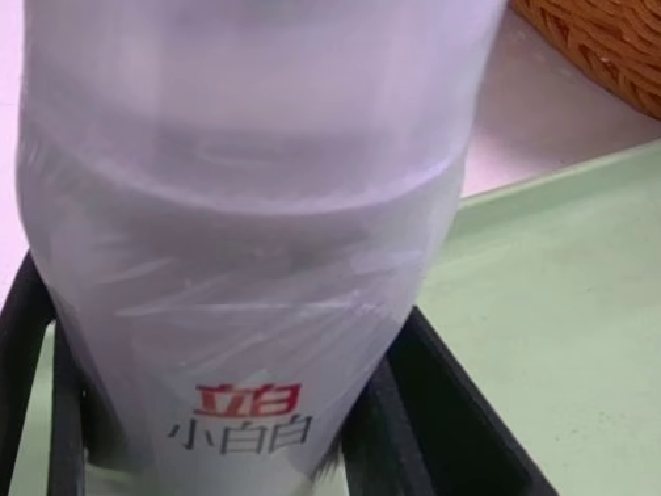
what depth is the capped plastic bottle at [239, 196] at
9.4 centimetres.
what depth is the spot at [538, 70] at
30.9 centimetres.
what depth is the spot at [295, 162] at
9.4 centimetres.
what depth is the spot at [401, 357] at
13.3 centimetres.
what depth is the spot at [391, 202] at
10.2 centimetres.
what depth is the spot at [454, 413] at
12.1 centimetres.
